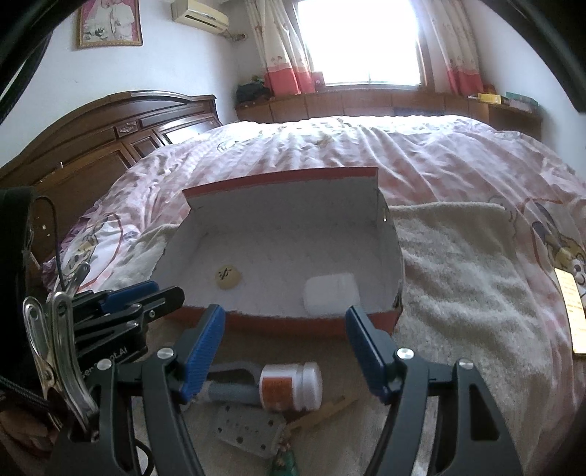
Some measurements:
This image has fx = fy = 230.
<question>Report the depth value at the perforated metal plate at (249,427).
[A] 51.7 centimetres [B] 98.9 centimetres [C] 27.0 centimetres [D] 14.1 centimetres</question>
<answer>[D] 14.1 centimetres</answer>
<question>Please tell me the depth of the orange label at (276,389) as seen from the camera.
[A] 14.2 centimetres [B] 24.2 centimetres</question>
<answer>[A] 14.2 centimetres</answer>
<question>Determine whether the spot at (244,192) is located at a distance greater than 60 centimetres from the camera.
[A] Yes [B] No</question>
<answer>[B] No</answer>
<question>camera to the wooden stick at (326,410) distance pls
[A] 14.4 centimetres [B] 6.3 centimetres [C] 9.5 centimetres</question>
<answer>[A] 14.4 centimetres</answer>
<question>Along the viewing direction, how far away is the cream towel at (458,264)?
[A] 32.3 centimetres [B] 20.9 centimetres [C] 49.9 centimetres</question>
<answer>[B] 20.9 centimetres</answer>
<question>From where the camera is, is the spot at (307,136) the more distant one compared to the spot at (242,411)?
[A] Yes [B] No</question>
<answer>[A] Yes</answer>
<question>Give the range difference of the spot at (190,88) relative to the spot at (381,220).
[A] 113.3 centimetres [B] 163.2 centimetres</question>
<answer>[A] 113.3 centimetres</answer>
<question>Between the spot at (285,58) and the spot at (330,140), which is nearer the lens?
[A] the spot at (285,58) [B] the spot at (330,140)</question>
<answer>[B] the spot at (330,140)</answer>
